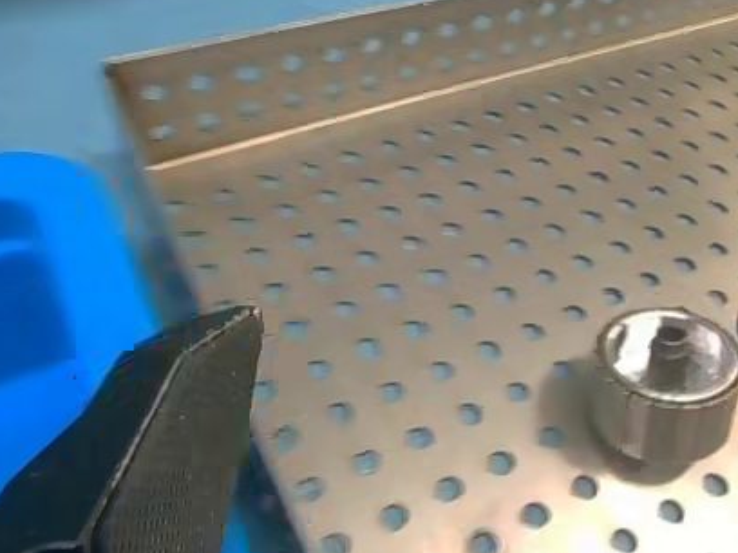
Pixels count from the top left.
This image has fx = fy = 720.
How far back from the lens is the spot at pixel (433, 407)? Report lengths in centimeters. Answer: Somewhere near 18.9 centimeters.
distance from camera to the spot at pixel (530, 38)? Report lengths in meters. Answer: That's 0.273 meters.
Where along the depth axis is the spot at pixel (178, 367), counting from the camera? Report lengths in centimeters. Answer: About 7.9 centimeters.
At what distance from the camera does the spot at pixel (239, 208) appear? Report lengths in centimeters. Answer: It's about 23.0 centimeters away.
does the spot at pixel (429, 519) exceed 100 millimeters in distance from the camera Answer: yes
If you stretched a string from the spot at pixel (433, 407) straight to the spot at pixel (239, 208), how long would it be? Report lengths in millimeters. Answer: I get 91 millimeters.
